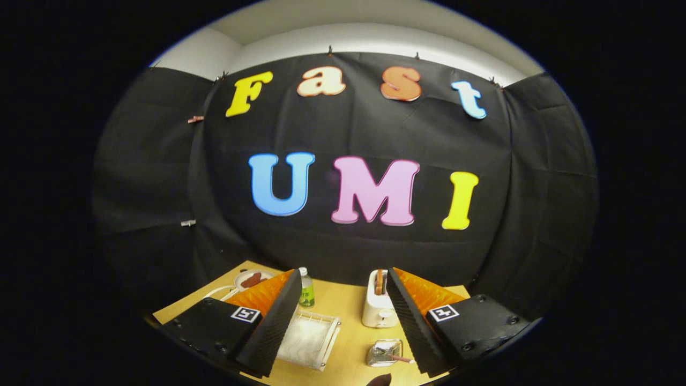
> dist the wooden table at pixel (349, 305) to point (397, 220)? I need it in cm.
44.7 cm.
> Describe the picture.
A fisheye view shows two gripper fingers over a wooden table with a white toaster, a bottle and other items, in front of a black cloth with colourful letters spelling "Fast UMI".
> What's the camera depth reading for point (285, 267)? I need it in cm.
80.7 cm.
> Based on this photo, what's the distance between point (459, 195) and point (285, 267)? I need it in cm.
94.1 cm.
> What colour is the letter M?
The letter M is pink.
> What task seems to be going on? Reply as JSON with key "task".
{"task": "using a gripper to handle items on a table, possibly bread in a toaster"}
> Distance of the wooden table at pixel (349, 305) from camera < 80 cm?
Yep.
